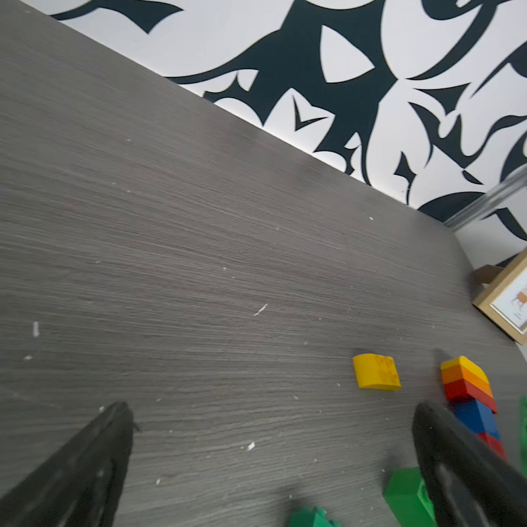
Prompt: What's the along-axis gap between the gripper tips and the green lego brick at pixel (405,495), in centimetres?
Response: About 8.1 centimetres.

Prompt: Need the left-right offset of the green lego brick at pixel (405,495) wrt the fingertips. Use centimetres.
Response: 12.2 centimetres right to line up with the green lego brick at pixel (405,495).

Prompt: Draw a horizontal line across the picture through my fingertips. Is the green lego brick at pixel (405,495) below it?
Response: Yes.

